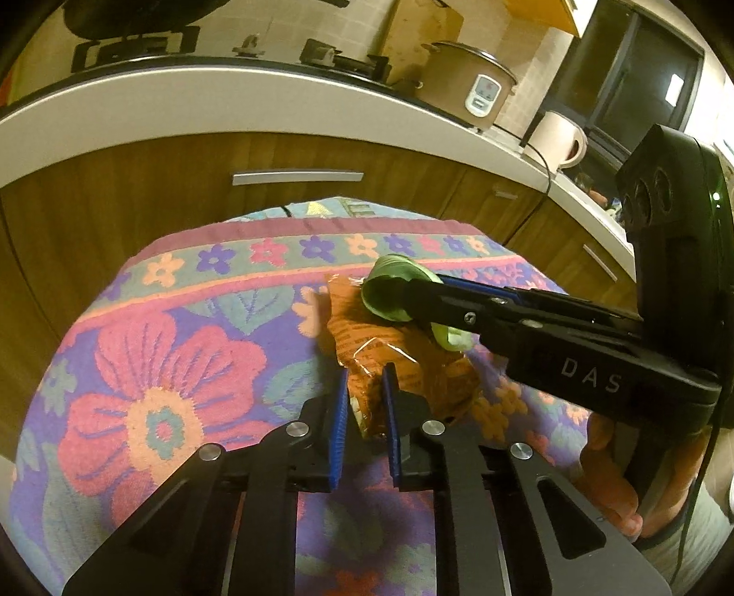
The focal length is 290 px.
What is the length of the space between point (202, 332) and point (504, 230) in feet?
2.574

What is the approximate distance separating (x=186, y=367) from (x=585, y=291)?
905mm

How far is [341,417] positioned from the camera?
0.087 m

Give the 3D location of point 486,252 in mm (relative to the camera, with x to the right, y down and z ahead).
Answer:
(137, -52, 304)

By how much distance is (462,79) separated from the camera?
0.553 metres

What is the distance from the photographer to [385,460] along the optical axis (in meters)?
0.119

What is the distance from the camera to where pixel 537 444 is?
5.81 inches

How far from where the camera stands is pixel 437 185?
407mm

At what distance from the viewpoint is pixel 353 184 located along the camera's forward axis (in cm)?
30.4

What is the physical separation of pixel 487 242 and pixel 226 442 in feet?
1.088

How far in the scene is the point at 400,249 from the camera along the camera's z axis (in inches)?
9.64

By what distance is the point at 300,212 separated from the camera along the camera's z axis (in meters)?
0.240

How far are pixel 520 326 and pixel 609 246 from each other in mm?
801

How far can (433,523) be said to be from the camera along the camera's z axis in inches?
3.97

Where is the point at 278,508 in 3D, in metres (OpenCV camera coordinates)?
(-0.020, 0.046, 0.048)

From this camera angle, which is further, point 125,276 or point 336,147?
point 336,147

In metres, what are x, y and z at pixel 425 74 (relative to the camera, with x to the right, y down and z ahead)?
(0.166, -0.640, 0.619)

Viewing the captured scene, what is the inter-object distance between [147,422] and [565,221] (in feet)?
3.013

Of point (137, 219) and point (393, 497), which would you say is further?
point (137, 219)

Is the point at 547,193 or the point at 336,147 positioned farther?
the point at 547,193

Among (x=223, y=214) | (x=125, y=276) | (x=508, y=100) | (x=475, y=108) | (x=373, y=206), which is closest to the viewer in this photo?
(x=125, y=276)

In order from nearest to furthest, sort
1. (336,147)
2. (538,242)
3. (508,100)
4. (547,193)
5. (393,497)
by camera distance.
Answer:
1. (393,497)
2. (336,147)
3. (547,193)
4. (538,242)
5. (508,100)
